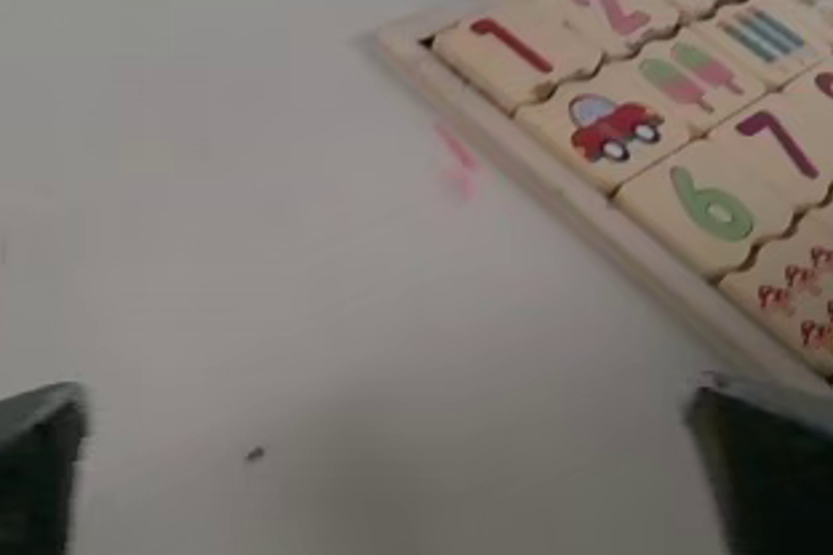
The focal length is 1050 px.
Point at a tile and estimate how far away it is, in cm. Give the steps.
Location: (708, 212)
Opposite edges: (657, 164), (752, 246)
Size in the image = √((752 - 657)² + (246 - 164)²) = 125 px
True size ≈ 2.6 cm
Distance from the camera = focal length · true size / size in the image = 1050 · 2.6 / 125 = 21.8 cm
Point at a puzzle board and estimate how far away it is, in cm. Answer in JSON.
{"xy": [810, 140], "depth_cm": 24.5}
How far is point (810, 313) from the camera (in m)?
0.207
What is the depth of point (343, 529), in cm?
15.3
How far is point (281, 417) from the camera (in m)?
0.165
